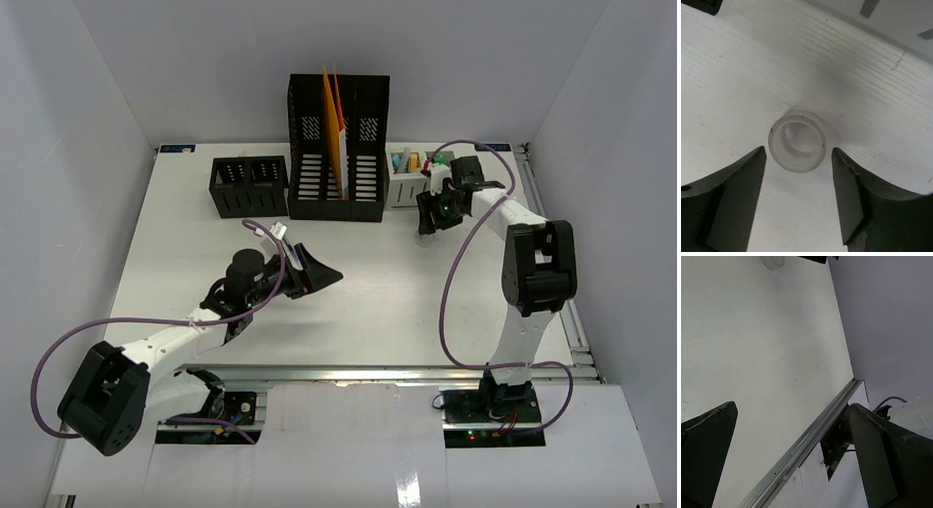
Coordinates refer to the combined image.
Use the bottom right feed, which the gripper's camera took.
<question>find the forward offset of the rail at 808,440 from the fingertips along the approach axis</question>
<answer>102 millimeters</answer>
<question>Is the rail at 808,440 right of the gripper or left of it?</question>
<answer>Right</answer>
